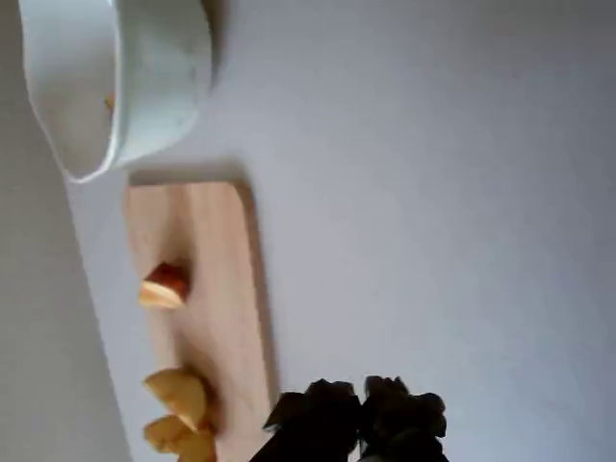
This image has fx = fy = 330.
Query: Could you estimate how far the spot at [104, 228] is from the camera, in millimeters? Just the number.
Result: 340
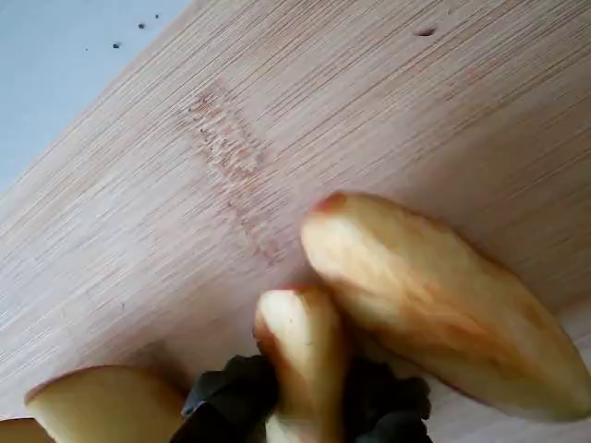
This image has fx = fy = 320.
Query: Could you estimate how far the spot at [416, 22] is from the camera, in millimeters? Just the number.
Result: 95
